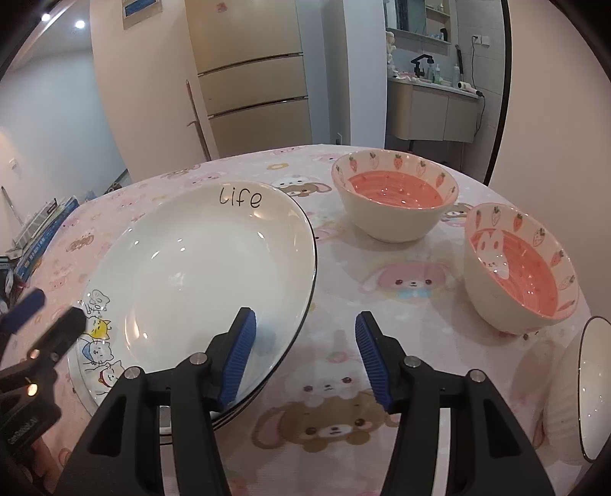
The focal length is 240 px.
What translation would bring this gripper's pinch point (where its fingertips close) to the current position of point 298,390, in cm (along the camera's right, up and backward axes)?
(-0.5, -5.0, -0.2)

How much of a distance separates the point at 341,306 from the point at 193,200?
0.16m

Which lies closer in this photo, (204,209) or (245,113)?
(204,209)

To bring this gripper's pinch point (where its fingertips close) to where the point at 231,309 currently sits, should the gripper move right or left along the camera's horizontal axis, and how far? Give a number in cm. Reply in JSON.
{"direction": "left", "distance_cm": 5.0}

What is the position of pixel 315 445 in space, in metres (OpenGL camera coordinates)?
(0.007, -0.113, -0.106)

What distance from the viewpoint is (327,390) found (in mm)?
130

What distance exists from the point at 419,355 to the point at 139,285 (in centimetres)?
23.3

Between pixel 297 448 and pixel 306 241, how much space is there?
13.2 centimetres

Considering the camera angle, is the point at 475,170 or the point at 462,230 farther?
the point at 475,170

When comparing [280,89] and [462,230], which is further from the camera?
[280,89]

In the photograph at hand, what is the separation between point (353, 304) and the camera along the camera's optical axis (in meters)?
0.18

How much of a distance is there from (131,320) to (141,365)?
0.143 feet

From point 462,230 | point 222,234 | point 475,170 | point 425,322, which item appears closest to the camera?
point 425,322

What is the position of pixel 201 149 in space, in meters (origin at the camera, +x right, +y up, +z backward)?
(-0.750, 0.768, -1.467)

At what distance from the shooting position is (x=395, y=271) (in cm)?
19.3

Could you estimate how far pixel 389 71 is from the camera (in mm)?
1060

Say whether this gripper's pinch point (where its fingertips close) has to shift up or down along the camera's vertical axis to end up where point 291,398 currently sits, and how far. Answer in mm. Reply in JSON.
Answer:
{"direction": "down", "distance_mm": 54}

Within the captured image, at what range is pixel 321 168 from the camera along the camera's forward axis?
346 millimetres

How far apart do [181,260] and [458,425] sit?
0.21 m

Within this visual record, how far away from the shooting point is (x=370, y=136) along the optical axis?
50.33 inches

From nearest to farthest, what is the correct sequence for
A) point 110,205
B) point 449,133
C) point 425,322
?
1. point 425,322
2. point 110,205
3. point 449,133

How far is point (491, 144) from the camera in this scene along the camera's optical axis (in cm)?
126.2

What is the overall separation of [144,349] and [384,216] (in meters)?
0.21

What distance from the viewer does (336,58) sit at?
104.5 centimetres

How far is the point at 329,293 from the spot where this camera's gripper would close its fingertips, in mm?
59

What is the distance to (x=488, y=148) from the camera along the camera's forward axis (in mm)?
1316

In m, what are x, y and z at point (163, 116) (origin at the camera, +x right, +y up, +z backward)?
(-1.012, 0.997, -1.248)
